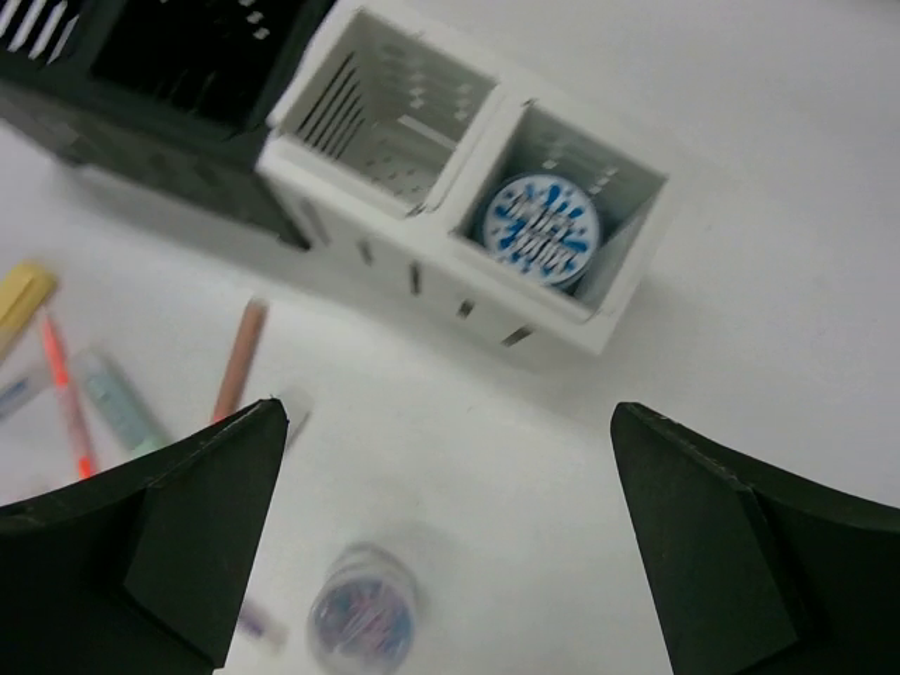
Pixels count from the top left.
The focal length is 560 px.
<question>left or right: gripper position relative to the white organiser at x=398, y=123 in the image?
A) right
B) left</question>
<answer>A) right</answer>
<question>In the picture, would the white organiser at x=398, y=123 be moved right or left to get to the orange marker at x=66, y=394?
A) right
B) left</question>
<answer>B) left</answer>
<question>is the orange marker at x=66, y=394 down or up from the white organiser at x=398, y=123 in the photo? select one
A) down
B) up</question>
<answer>A) down</answer>
